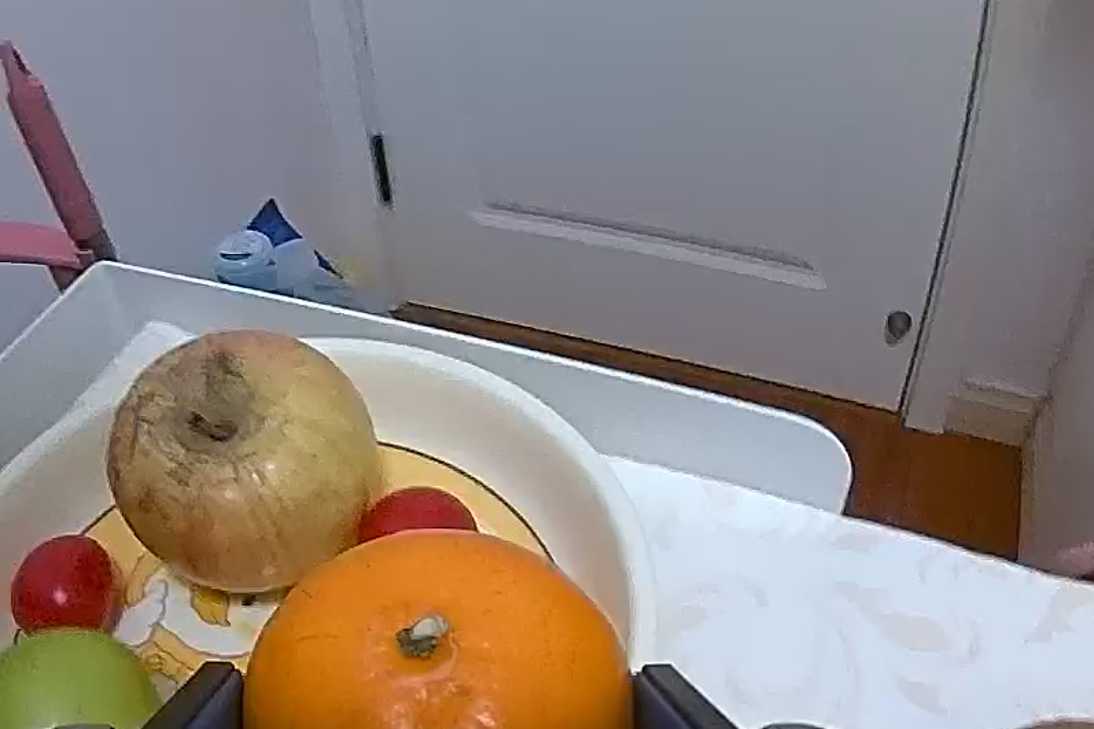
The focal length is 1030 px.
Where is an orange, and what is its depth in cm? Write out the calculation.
Pixel: (435, 696)
Opposite edges: (243, 718), (630, 718)
Apparent span = 630 − 243 = 387 px
Actual span ≈ 5.0 cm
Depth = focal length × actual span / apparent span = 1030 × 5.0 / 387 = 13.3 cm
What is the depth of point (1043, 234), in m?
1.04
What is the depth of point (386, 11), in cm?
123.0
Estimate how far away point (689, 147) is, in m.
1.19
